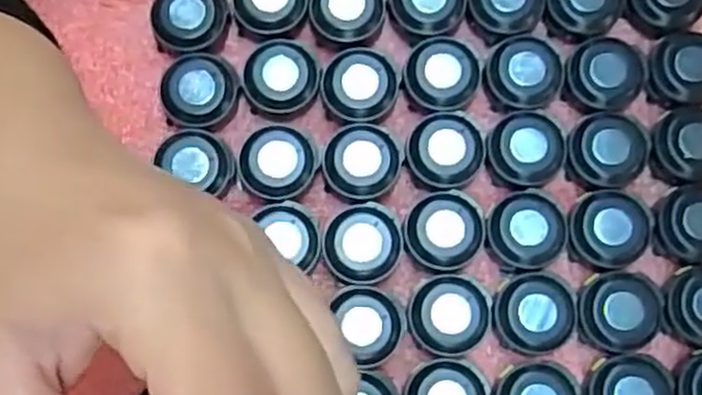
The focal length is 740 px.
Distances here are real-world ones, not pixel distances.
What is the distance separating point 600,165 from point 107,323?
204mm

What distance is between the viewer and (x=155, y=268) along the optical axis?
14.0 centimetres

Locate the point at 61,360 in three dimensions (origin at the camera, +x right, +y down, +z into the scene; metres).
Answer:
(-0.063, 0.035, 0.155)

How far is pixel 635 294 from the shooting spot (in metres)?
0.270

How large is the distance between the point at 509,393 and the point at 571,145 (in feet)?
0.317

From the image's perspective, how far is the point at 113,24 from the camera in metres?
0.304

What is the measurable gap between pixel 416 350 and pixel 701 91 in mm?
147

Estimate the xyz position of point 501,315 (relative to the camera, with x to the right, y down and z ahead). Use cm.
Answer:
(5.4, 4.3, 26.9)

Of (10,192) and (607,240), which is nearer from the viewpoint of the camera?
(10,192)

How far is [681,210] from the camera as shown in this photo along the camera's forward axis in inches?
11.07

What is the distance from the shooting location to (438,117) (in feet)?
0.941

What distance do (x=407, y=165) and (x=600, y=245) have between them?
77mm

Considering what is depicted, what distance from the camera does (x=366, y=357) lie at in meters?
0.262

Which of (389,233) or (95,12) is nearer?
(389,233)

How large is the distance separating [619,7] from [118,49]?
7.87 inches

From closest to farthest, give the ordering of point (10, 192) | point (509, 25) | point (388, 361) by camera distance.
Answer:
point (10, 192)
point (388, 361)
point (509, 25)

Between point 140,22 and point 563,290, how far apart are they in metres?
0.195

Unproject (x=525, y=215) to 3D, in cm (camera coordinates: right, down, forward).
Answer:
(6.4, 0.7, 27.8)

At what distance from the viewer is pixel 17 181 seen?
0.531 feet

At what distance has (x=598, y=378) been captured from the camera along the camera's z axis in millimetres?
266

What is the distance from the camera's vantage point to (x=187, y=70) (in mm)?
284

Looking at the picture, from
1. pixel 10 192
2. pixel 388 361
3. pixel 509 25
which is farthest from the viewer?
pixel 509 25

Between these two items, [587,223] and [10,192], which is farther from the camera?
[587,223]
